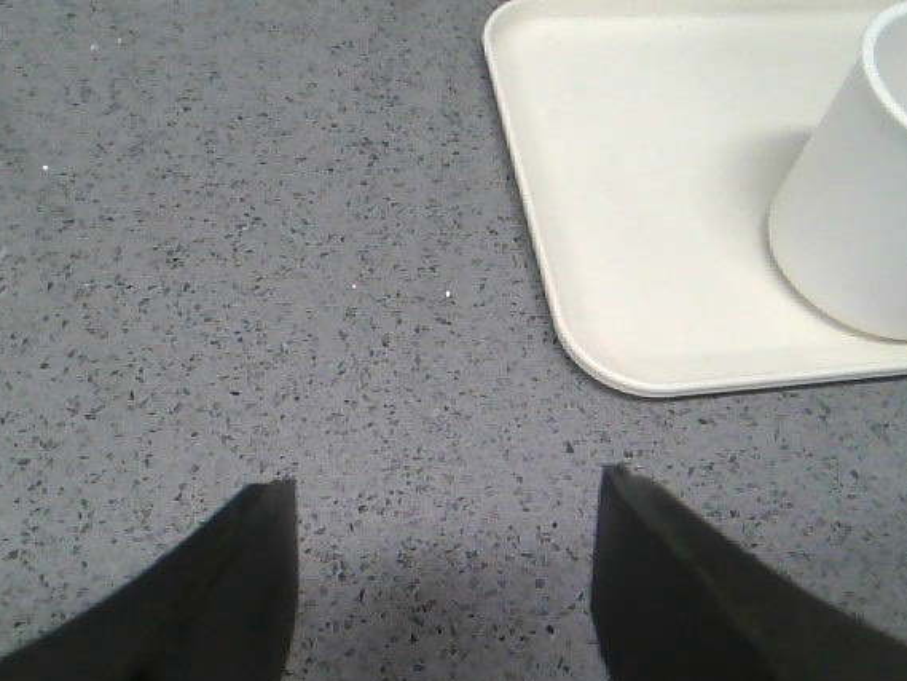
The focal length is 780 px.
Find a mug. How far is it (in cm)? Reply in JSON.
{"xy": [879, 176], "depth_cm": 25.0}
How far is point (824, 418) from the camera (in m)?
0.282
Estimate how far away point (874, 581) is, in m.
0.251
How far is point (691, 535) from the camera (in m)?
0.095
